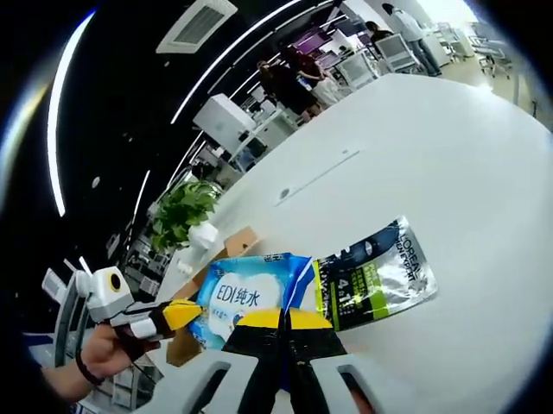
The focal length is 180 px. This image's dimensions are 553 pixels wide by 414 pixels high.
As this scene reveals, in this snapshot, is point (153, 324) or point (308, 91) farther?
point (308, 91)

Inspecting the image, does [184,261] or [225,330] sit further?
[184,261]

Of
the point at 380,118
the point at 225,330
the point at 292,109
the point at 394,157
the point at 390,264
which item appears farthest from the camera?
the point at 292,109

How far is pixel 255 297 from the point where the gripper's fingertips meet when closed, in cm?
3.6

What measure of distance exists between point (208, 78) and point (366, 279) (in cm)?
544.3

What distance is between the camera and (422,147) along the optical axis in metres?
0.25

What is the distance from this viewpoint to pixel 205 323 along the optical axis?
168 mm

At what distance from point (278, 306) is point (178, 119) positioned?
5.54m

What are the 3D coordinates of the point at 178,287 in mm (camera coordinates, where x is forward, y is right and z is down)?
(828, -574, 354)

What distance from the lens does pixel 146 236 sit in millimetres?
4944

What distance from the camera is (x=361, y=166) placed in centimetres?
35.2

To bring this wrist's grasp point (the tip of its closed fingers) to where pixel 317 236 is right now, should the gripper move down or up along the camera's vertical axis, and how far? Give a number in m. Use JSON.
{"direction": "up", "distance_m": 0.029}

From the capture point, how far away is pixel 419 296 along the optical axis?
0.15 m

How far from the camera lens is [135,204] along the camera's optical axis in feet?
14.82

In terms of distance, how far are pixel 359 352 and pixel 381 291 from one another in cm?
7.6

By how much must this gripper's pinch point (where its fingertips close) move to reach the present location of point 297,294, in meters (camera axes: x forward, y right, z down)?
(-0.016, -0.003, -0.009)

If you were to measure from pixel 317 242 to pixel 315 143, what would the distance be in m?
0.44

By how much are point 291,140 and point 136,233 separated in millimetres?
6411

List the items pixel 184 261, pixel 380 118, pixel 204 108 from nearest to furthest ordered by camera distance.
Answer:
1. pixel 380 118
2. pixel 184 261
3. pixel 204 108

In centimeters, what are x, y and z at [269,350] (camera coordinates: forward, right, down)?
(6.2, -0.6, 5.3)

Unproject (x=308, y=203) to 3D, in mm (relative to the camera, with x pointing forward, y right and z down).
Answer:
(419, 55, -45)

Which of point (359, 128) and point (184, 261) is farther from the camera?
point (184, 261)

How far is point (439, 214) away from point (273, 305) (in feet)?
0.74

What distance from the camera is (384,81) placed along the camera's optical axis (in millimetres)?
554

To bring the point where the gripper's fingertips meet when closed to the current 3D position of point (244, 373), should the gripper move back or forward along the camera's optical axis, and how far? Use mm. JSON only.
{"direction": "back", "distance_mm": 82}

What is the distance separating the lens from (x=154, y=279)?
4169 mm

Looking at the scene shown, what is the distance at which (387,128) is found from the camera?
0.35m
